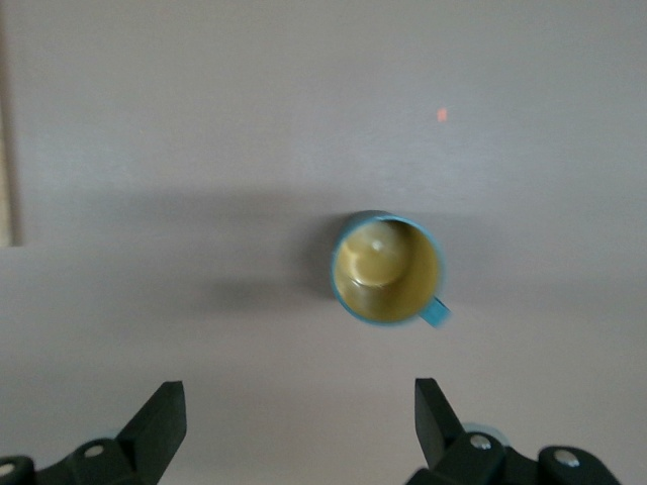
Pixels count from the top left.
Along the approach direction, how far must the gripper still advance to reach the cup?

22.1 centimetres

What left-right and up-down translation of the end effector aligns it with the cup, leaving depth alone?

right: 7.3 centimetres; up: 1.1 centimetres

